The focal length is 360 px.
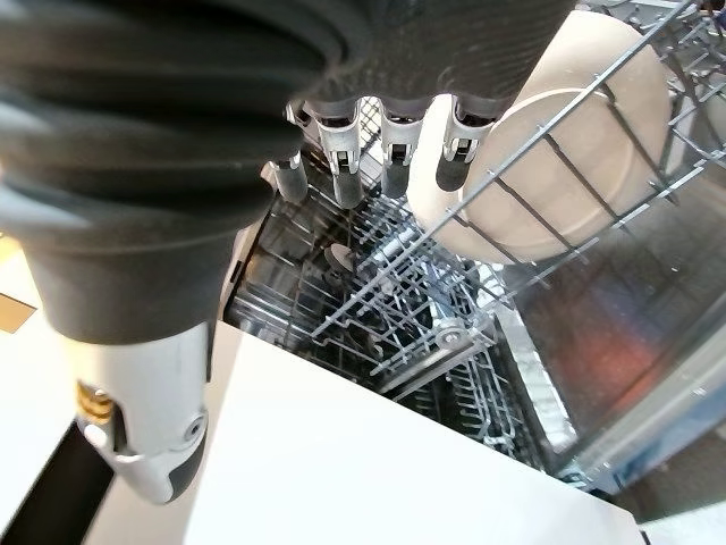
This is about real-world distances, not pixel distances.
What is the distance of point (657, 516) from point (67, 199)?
563 millimetres

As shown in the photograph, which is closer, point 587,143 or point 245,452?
point 245,452

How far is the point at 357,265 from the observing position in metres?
0.543

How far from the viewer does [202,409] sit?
0.264 feet

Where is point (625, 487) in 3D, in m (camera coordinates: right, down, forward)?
(0.303, 0.214, 0.389)

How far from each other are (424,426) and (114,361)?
10.63 inches

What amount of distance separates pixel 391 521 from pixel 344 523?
0.120ft

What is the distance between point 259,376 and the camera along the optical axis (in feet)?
0.781

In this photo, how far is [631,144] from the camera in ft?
0.857

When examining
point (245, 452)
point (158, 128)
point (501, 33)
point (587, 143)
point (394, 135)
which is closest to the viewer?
point (158, 128)

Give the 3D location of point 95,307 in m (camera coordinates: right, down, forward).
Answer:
(-0.039, 0.002, 0.055)

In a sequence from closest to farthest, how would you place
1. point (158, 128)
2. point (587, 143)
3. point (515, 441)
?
1. point (158, 128)
2. point (587, 143)
3. point (515, 441)

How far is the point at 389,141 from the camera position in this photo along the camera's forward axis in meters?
0.156

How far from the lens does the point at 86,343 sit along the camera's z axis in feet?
0.195

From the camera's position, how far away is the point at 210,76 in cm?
4.6

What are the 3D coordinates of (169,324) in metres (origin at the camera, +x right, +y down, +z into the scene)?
(-0.031, 0.006, 0.062)

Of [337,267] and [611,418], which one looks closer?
[611,418]

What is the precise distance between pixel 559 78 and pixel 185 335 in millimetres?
280

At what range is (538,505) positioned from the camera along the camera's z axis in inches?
12.25

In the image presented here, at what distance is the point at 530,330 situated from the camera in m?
0.491

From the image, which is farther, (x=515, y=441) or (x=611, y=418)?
(x=515, y=441)

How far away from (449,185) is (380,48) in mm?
111

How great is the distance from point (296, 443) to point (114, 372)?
0.597 feet
